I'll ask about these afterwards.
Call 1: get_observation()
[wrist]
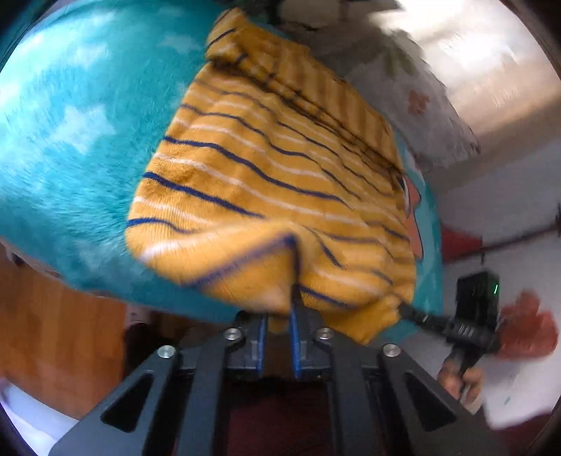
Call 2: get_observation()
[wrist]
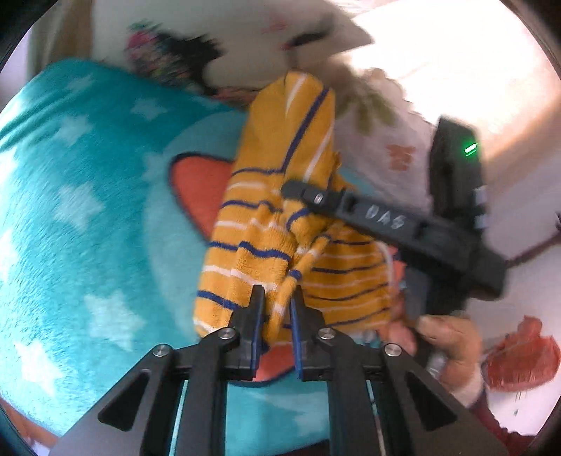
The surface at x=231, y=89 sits 0.273 m from the camera.
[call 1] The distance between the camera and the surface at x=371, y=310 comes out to 0.179 m.
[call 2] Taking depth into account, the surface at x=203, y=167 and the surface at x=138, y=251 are 0.127 m apart.
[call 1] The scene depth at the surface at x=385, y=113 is 0.421 m.
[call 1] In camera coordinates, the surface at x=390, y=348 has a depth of 0.063 m.
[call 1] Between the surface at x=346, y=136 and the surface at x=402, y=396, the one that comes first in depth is the surface at x=402, y=396.
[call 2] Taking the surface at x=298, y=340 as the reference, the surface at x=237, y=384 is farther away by 0.090 m.
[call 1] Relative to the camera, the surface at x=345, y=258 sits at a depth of 0.168 m.
